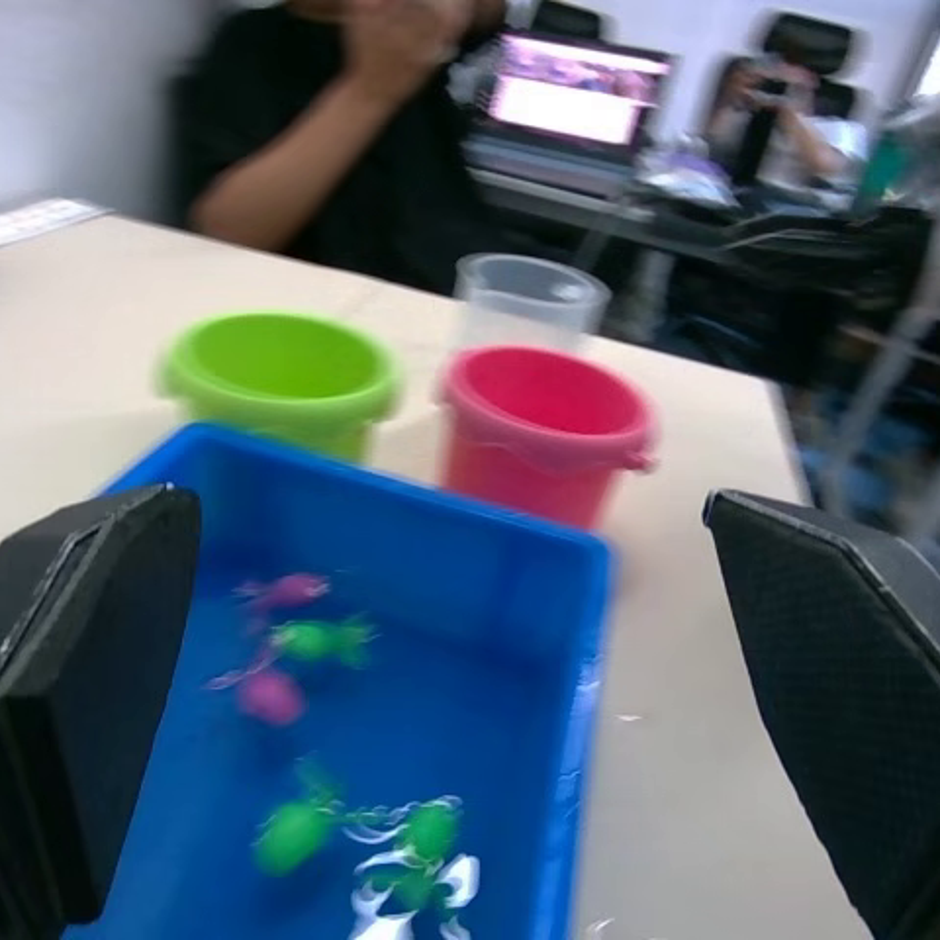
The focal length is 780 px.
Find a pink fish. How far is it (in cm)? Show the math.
Position in the image: (271, 696)
Endpoints: (241, 681), (302, 712)
Size in pixels = sqrt((302 - 241)**2 + (712 - 681)**2) = 68 px
Physical size ~ 2.7 cm
Distance from the camera = focal length * physical size / size in pixels = 780 * 2.7 / 68 = 31.0 cm
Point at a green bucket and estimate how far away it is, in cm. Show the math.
Position in the image: (328, 402)
Endpoints: (175, 347), (392, 406)
Size in pixels = sqrt((392 - 175)**2 + (406 - 347)**2) = 225 px
Physical size ~ 11.1 cm
Distance from the camera = focal length * physical size / size in pixels = 780 * 11.1 / 225 = 38.5 cm
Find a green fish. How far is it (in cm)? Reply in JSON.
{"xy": [310, 641], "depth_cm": 30.6}
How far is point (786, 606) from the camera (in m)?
0.080
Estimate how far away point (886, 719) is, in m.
0.064
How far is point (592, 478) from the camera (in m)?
0.365
